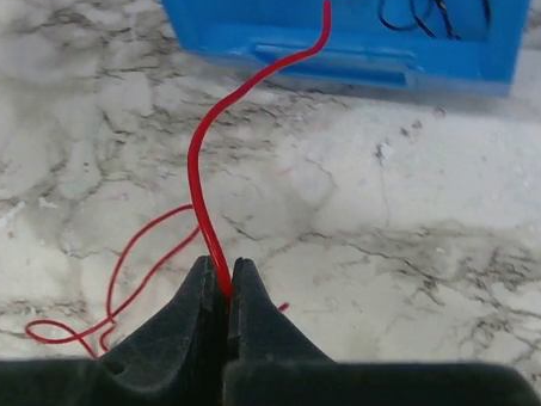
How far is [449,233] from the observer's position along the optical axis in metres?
0.262

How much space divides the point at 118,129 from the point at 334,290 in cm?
17.3

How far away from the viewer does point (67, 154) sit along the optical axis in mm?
350

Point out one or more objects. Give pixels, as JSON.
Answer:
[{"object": "red cable", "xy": [194, 168]}]

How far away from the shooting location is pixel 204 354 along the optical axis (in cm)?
8.3

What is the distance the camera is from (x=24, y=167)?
14.34 inches

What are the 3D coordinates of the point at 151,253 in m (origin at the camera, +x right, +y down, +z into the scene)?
(-0.076, 0.032, 0.324)

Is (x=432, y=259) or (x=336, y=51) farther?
(x=432, y=259)

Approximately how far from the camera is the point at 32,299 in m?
0.358

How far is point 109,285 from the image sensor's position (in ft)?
1.099

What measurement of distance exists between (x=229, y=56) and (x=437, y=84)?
0.316 ft

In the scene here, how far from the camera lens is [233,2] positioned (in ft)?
0.876

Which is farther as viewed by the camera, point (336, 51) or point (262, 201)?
point (262, 201)

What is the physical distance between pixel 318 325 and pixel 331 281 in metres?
0.026

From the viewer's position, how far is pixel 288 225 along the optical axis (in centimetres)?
29.2

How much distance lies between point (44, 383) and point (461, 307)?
0.836 feet

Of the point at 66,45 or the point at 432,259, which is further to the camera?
the point at 66,45

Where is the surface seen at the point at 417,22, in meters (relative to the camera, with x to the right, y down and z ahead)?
(0.074, -0.091, 0.263)
